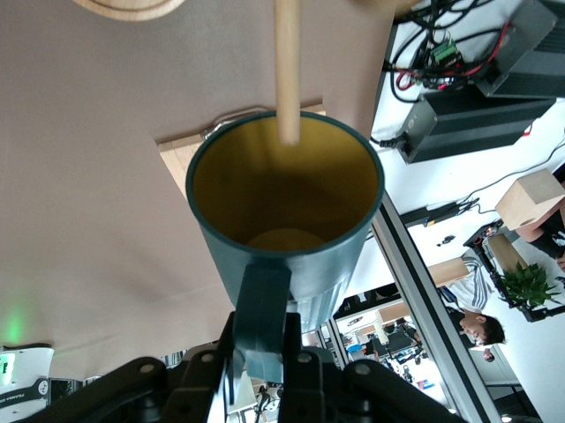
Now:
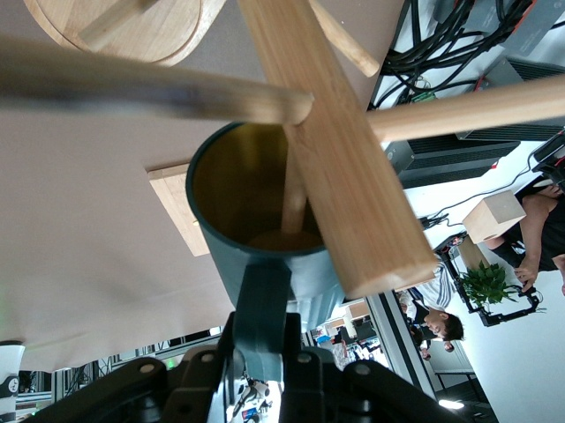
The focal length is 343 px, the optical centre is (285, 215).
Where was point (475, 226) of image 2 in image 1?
[510, 211]
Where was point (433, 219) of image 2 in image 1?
[462, 204]
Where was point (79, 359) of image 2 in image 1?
[109, 366]
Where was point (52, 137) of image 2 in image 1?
[58, 102]
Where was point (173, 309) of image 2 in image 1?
[197, 310]
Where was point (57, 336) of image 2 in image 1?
[85, 339]
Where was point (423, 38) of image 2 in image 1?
out of view
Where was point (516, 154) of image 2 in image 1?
[551, 120]
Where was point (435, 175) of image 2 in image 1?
[462, 143]
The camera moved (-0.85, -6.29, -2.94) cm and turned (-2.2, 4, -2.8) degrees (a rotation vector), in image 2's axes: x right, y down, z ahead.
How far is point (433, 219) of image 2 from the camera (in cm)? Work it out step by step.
In image 1: (462, 204)
Lens distortion: small
Corrected for the turn = (462, 204) rotated by (2.2, -4, 2.8) degrees = (434, 199)
Parallax in y = 199 - 219 = -20 px
Pixels from centre = 199 - 215 = -16 px
Depth = (focal length * move down - pixels from centre * move ahead) / parallax = (343 * (-6.29) - (-16) * (-2.94)) / (-20) = (-2157.47 - 47.04) / (-20) = -2204.51 / (-20) = 110.2 cm
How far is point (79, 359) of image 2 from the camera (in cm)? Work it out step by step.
In image 1: (109, 366)
Lens distortion: small
Corrected for the turn = (109, 366) rotated by (2.2, -4, 2.8) degrees = (74, 347)
Parallax in y = 347 - 359 = -12 px
Pixels from centre = 347 - 215 = 132 px
Depth = (focal length * move down - pixels from centre * move ahead) / parallax = (343 * (-6.29) - 132 * (-2.94)) / (-12) = (-2157.47 - (-388.08)) / (-12) = -1769.39 / (-12) = 147.4 cm
